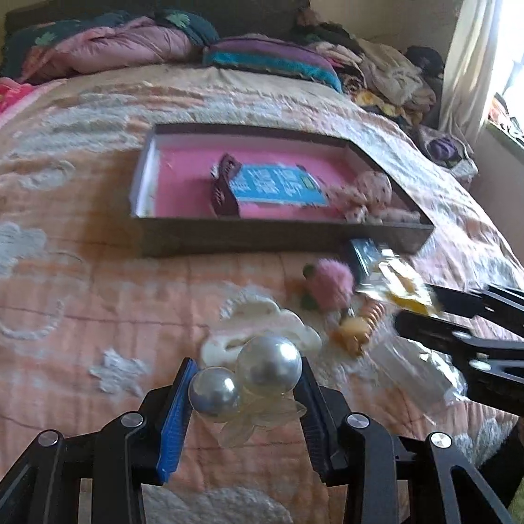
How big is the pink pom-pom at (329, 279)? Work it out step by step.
True size ≈ 3.9 cm
Edge pixels: (329, 259), (329, 310)
Apparent size = 310 - 259 = 51 px
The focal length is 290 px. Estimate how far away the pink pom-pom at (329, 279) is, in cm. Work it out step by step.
Distance from the camera = focal length × true size / apparent size = 290 × 3.9 / 51 = 22.2 cm
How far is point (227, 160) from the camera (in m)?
0.28
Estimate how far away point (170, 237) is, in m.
0.21
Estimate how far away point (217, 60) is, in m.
0.87
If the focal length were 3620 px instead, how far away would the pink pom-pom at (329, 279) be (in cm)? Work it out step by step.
Distance from the camera = focal length × true size / apparent size = 3620 × 3.9 / 51 = 276.8 cm
